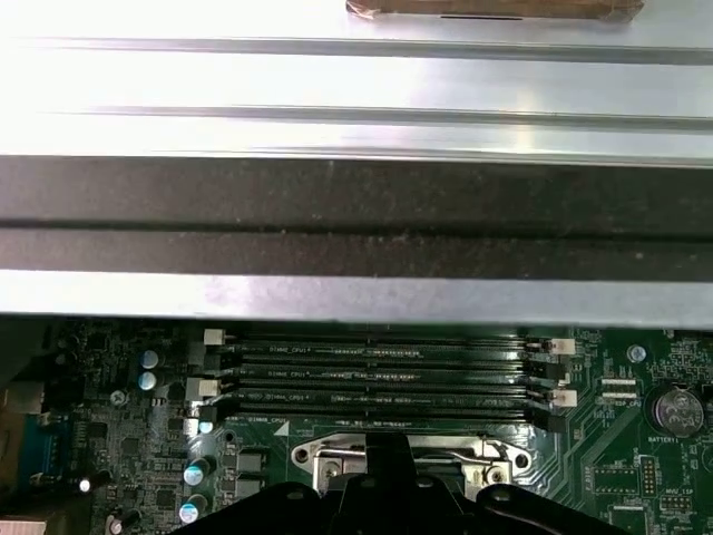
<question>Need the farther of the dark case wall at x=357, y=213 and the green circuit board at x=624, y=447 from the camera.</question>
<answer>The green circuit board.</answer>
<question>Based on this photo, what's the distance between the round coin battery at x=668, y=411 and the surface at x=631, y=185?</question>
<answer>0.184 meters.</answer>
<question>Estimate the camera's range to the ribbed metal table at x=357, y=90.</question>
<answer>0.234 meters.</answer>
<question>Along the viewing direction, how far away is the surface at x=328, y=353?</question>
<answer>0.195 meters.</answer>
